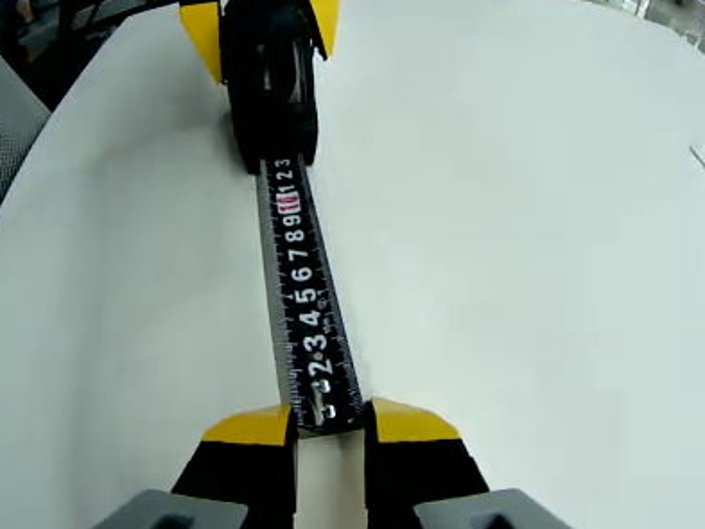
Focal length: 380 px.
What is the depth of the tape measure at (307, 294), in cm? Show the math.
Real size: about 2.5 cm
Opposite edges: (271, 303), (334, 288)
Size in pixels = sqrt((334 - 271)^2 + (303 - 288)^2) = 65 px
Distance = focal length * real size / size in pixels = 380 * 2.5 / 65 = 14.6 cm
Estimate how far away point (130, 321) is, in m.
0.15
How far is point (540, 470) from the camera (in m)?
0.10
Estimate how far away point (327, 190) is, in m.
0.20
